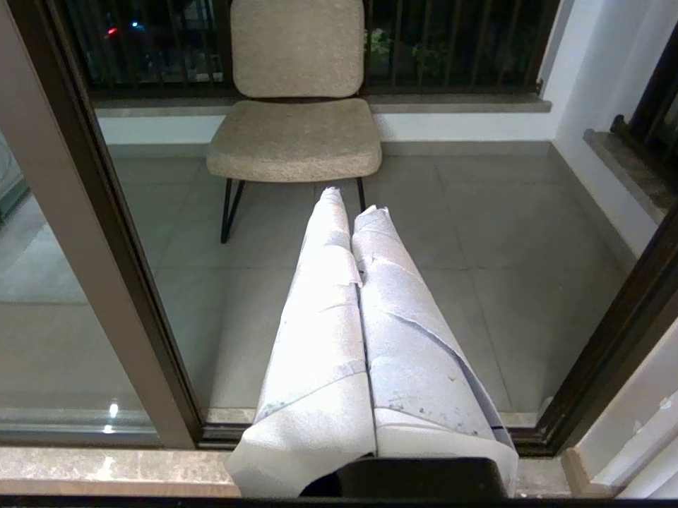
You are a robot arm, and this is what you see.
Is there a stone threshold in this image?
yes

Compare the depth of the surface at 82,470 and the surface at 282,92. Which is farther? Answer in a sentence.
Looking at the surface at 82,470 and the surface at 282,92, the one further back is the surface at 282,92.

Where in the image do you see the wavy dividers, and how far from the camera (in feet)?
I'd need a view that shows the wavy dividers, and this one doesn't.

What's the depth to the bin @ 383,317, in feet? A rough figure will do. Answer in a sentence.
I can't tell, because I don't see any bin.

